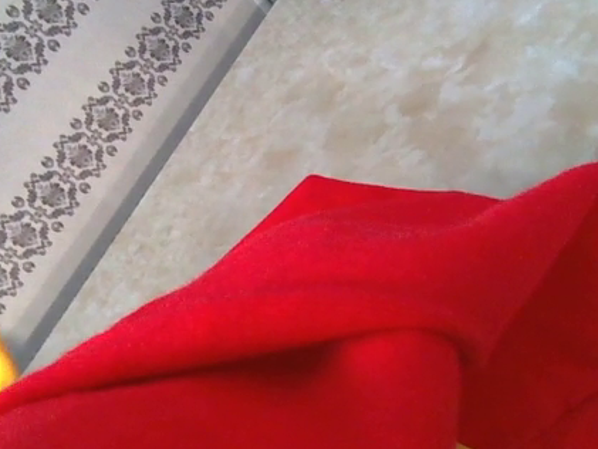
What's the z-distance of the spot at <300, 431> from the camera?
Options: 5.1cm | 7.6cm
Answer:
7.6cm
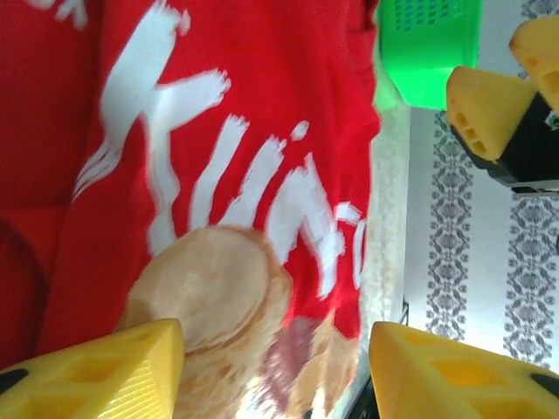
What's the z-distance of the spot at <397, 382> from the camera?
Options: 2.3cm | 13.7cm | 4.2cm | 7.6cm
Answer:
7.6cm
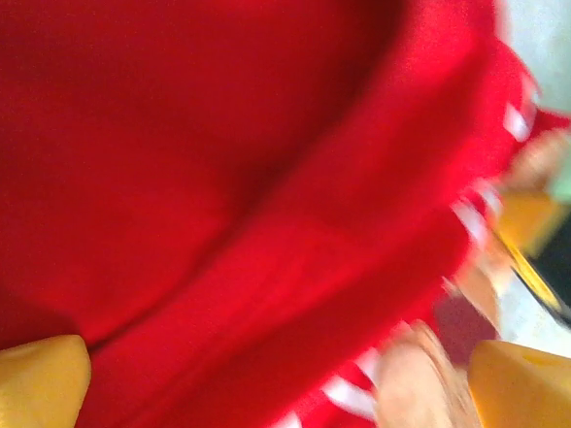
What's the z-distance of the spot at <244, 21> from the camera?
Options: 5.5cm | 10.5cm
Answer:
10.5cm
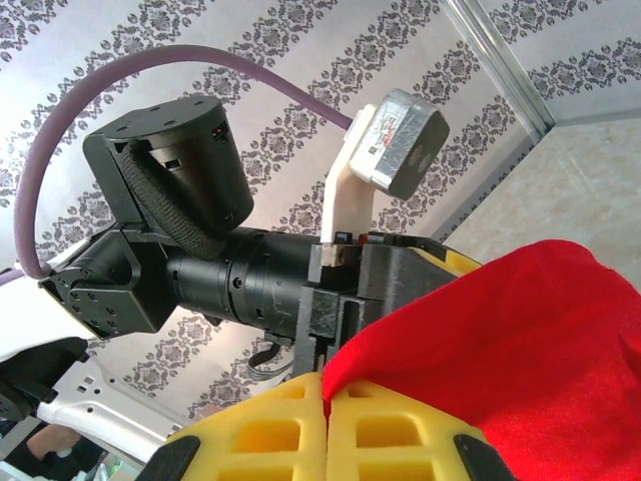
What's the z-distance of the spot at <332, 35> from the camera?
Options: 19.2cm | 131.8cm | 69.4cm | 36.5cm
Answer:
69.4cm
